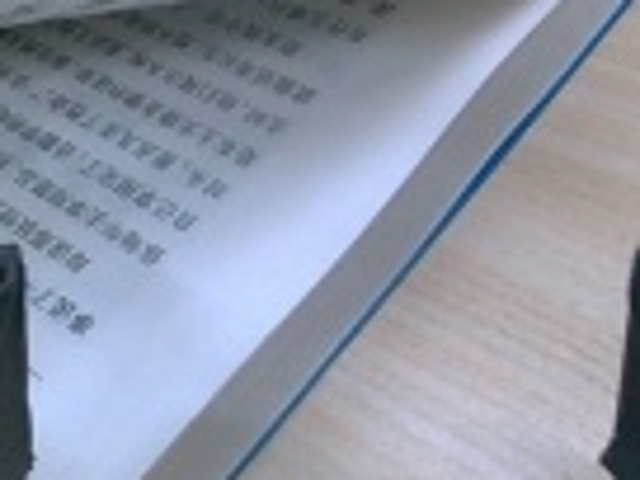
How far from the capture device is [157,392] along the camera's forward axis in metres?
0.131

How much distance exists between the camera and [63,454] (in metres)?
0.128

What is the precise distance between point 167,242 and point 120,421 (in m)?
0.028

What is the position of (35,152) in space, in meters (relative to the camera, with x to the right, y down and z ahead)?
(-0.046, -0.014, 0.161)

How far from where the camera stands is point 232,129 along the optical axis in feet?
0.509

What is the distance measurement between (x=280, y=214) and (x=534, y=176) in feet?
0.124

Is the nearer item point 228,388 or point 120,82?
point 228,388

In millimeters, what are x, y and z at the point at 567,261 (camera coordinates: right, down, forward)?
(33, 3, 143)

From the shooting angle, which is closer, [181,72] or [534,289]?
[534,289]

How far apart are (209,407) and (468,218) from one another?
0.047m

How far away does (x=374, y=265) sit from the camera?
143 millimetres

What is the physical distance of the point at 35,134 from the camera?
16.3cm

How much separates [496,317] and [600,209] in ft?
0.076

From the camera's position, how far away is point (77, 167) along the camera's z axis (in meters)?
0.157

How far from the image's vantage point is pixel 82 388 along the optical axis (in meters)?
0.134

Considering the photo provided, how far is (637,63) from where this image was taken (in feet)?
0.533

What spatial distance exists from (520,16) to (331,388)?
6.3 centimetres

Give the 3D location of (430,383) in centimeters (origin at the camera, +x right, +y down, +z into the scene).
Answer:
(1.4, 1.9, 13.5)

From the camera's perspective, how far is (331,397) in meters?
0.135

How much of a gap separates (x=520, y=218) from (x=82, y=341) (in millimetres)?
64

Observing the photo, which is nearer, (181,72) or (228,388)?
(228,388)
